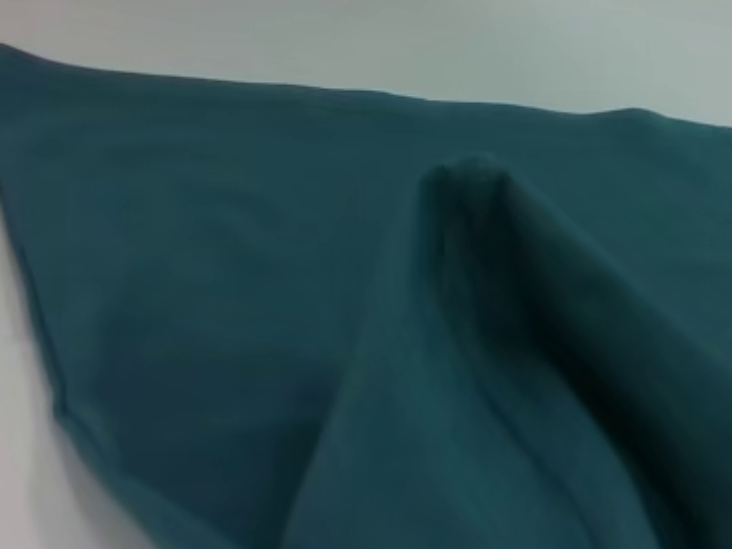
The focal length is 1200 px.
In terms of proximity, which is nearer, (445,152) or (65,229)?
(65,229)

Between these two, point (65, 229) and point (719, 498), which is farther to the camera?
point (65, 229)

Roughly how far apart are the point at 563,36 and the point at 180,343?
455mm

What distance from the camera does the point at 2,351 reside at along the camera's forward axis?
1.083ft

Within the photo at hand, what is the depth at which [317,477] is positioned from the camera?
11.53 inches

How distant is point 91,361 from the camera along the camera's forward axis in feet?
1.067

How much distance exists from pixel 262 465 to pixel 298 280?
101 millimetres

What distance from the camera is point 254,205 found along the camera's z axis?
1.431 ft

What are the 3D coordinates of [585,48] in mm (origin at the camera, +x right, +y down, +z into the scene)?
(133, -137, 722)

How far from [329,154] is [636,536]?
0.244 metres

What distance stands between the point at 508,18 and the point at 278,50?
204 mm

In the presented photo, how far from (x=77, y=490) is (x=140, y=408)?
1.20 inches

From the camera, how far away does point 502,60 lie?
2.175ft

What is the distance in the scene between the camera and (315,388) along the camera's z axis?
0.342 m

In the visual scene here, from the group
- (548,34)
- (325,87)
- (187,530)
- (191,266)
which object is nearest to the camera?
(187,530)

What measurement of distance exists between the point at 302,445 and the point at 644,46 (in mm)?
518

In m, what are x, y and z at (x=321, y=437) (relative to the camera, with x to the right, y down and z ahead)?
(-0.011, 0.042, 0.307)

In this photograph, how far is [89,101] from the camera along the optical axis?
1.585 feet

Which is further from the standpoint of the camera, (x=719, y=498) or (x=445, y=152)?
(x=445, y=152)

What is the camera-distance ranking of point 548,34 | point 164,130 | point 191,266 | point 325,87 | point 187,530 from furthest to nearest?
point 548,34, point 325,87, point 164,130, point 191,266, point 187,530

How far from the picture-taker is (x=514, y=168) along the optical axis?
1.713 feet

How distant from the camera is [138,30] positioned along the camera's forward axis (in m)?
0.575

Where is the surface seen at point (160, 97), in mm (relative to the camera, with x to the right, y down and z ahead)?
(-85, -73, 502)
